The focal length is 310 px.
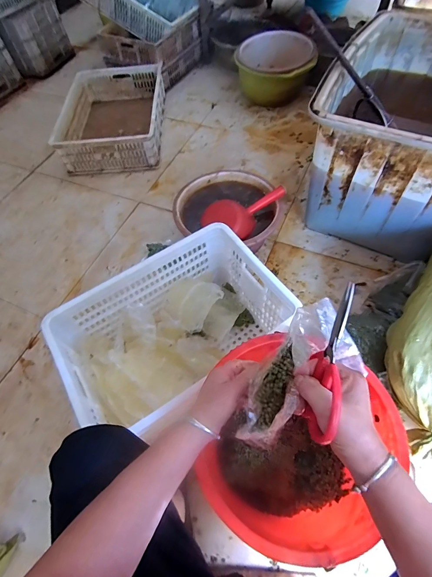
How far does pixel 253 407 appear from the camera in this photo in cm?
38.0

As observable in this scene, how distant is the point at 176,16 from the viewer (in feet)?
5.465

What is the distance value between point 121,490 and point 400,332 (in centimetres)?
67.9

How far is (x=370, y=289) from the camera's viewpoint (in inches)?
39.55

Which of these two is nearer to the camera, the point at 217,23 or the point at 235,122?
the point at 235,122

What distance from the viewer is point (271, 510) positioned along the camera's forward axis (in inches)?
26.84

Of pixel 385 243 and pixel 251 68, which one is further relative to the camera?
pixel 251 68

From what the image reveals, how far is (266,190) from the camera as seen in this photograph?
1.104 meters

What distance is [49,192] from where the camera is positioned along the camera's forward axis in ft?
4.533

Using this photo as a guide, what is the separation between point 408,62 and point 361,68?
18.9cm

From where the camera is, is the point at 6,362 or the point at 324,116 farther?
the point at 6,362

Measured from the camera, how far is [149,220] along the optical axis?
4.098 feet

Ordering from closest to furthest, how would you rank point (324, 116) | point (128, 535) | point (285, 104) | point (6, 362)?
point (128, 535) → point (324, 116) → point (6, 362) → point (285, 104)

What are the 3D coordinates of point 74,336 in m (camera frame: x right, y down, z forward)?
(-0.368, 0.124, 0.804)

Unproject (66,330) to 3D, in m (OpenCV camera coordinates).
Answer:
(-0.371, 0.105, 0.769)

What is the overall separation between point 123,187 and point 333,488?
130.7 cm

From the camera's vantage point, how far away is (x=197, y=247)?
0.879 meters

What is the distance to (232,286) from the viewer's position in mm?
1000

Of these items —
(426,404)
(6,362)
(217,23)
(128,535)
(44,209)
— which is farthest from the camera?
(217,23)

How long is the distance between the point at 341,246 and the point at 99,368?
0.890 meters

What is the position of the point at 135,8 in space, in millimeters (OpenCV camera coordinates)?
(-428, -1491, 1657)

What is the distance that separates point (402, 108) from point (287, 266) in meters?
0.870

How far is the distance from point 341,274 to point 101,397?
2.719ft
